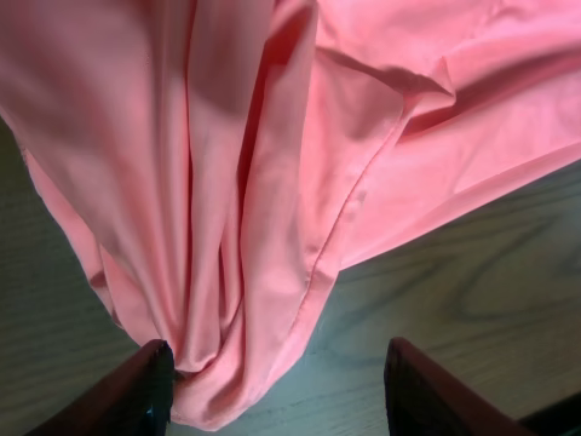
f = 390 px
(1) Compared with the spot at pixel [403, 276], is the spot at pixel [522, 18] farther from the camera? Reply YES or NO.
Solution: NO
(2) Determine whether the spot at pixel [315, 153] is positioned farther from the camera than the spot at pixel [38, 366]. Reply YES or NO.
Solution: NO
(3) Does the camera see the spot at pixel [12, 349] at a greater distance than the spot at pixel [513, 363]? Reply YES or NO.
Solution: NO
